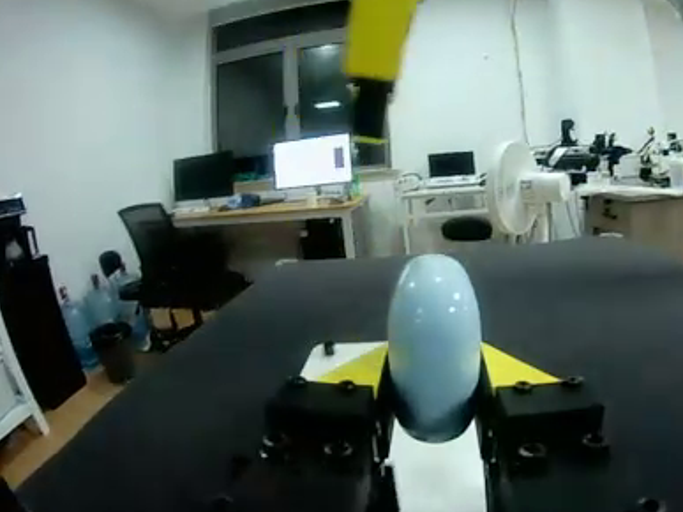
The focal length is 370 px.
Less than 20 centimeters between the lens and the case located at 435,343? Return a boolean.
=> true
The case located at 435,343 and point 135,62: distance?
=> 309.8 centimeters
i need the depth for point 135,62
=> 226.5 centimeters
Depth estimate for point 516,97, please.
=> 228.7 centimeters
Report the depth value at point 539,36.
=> 212.5 centimeters
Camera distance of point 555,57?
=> 214.3 centimeters
